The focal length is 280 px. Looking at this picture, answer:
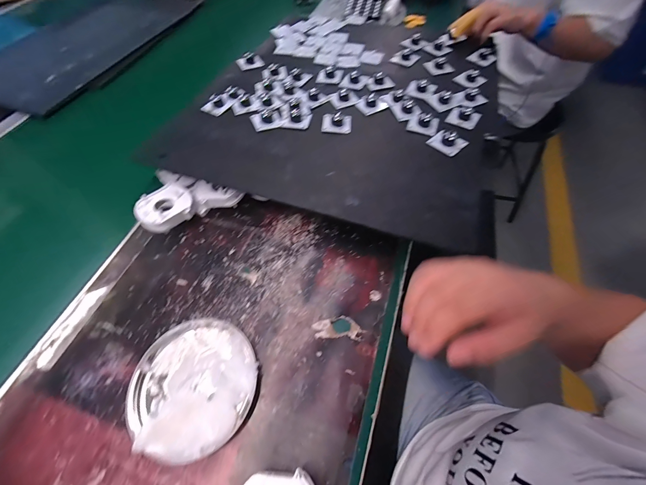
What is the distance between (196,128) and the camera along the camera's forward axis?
0.425 metres

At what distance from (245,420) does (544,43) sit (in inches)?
34.17

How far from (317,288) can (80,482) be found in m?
0.289

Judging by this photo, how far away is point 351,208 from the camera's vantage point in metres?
0.344

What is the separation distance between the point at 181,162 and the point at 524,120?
38.87 inches

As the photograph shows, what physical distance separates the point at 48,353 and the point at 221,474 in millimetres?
246

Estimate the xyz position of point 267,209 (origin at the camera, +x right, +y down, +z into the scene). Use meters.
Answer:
(-0.083, -0.050, 0.420)

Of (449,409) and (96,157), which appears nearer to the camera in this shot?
(449,409)

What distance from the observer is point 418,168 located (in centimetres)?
38.8

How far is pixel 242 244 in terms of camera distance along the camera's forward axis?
0.386 metres

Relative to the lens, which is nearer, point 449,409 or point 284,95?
point 449,409

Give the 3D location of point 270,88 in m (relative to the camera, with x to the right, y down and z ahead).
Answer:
(-0.095, -0.276, 0.499)

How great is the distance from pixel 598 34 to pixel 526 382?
0.850 metres

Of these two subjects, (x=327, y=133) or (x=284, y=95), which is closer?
(x=327, y=133)

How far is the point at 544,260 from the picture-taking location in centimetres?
129.3

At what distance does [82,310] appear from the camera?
1.137 feet

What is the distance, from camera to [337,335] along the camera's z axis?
0.320m

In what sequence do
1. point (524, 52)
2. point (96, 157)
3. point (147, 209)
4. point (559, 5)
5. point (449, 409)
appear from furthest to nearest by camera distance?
1. point (96, 157)
2. point (524, 52)
3. point (559, 5)
4. point (449, 409)
5. point (147, 209)

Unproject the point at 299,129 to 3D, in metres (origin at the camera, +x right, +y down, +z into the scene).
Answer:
(-0.037, -0.177, 0.435)

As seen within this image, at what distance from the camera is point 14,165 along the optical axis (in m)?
0.612

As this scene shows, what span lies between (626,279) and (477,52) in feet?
3.582

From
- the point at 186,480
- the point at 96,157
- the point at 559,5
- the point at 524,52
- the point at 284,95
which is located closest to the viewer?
the point at 186,480

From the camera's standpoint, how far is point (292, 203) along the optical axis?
13.97 inches
